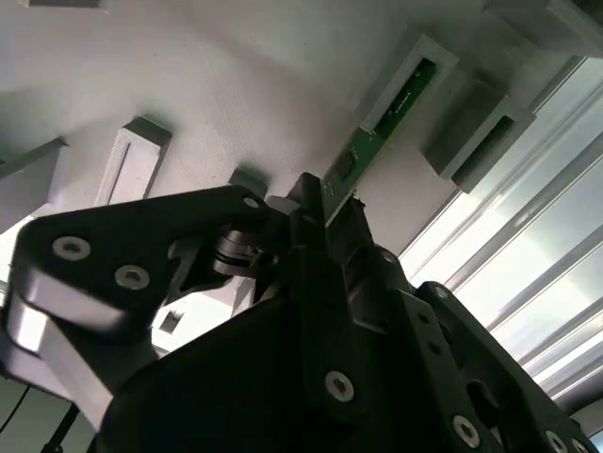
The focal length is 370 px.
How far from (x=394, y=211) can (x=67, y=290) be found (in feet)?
0.46

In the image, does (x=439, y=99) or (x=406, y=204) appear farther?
(x=406, y=204)

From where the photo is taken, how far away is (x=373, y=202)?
172 mm

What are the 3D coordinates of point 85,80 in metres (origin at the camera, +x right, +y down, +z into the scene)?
(-0.086, -0.058, 0.148)

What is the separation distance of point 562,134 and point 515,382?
0.12 m

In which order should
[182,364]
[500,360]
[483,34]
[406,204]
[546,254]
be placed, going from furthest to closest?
[546,254], [406,204], [483,34], [500,360], [182,364]

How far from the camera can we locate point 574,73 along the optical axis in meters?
0.15

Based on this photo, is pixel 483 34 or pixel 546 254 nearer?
pixel 483 34

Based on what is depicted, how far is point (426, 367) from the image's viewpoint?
0.245 feet

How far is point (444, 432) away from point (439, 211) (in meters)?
0.14

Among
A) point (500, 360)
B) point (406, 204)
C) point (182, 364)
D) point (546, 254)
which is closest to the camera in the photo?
point (182, 364)

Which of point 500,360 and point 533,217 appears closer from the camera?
point 500,360

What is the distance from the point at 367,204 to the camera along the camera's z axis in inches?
6.78

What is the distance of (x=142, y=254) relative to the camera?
76mm

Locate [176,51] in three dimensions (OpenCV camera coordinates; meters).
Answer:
(-0.047, -0.066, 0.141)

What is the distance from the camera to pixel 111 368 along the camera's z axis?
62 millimetres

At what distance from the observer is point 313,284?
0.279 ft

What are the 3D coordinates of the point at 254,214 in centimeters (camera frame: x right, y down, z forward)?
(-1.4, -0.3, 11.2)

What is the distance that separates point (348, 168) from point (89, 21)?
11.1 centimetres

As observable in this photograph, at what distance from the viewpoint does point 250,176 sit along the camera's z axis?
0.548 feet

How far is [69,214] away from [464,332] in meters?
0.10

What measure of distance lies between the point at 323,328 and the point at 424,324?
30 mm

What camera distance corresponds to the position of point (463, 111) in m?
0.14
